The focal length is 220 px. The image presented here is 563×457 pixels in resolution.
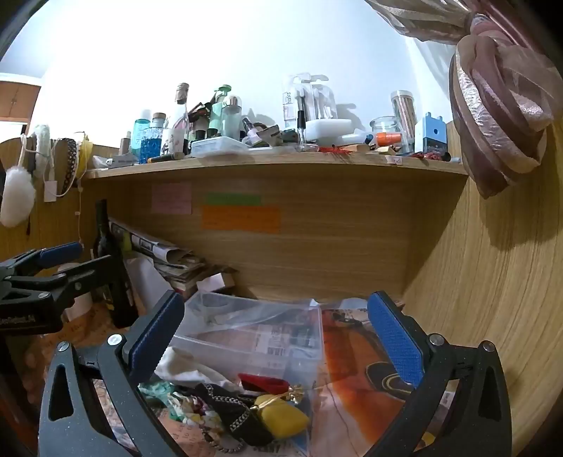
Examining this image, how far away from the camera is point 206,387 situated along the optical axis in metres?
0.206

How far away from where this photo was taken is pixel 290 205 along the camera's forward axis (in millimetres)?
490

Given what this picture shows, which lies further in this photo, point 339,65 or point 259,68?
point 259,68

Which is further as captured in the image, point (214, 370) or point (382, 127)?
point (382, 127)

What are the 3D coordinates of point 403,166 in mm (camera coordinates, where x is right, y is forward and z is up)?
(164, 237, 86)

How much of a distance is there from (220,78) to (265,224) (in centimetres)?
43.6

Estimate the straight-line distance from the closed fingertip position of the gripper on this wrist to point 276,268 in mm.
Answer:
394

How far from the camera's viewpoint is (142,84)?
1.738 feet

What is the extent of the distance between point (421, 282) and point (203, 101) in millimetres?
701

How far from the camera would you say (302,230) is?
494mm

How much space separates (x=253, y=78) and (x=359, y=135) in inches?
14.63

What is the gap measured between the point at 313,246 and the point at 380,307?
402 mm

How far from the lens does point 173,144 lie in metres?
0.327

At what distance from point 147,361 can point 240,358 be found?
0.244 metres

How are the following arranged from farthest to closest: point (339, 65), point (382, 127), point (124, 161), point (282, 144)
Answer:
point (339, 65) → point (124, 161) → point (382, 127) → point (282, 144)

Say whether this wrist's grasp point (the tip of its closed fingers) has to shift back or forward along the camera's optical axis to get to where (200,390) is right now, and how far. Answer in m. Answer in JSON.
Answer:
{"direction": "forward", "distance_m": 0.073}

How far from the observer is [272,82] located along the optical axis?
1.519ft

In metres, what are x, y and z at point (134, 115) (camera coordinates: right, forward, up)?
(-0.490, 0.552, 0.409)

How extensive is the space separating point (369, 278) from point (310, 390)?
0.999 ft

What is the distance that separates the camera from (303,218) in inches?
19.25

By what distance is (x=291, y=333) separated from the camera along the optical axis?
1.391 ft

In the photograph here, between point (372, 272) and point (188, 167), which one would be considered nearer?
point (188, 167)

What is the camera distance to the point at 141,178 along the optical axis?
434 millimetres

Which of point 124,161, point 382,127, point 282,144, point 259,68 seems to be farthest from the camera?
point 259,68

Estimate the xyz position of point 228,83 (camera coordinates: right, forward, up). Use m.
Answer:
(-0.129, 0.483, 0.411)

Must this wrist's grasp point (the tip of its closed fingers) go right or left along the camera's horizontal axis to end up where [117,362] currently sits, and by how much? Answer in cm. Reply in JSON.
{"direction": "left", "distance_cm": 5.5}

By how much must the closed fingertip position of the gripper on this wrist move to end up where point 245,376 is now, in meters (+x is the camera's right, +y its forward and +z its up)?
(-0.038, 0.094, -0.140)
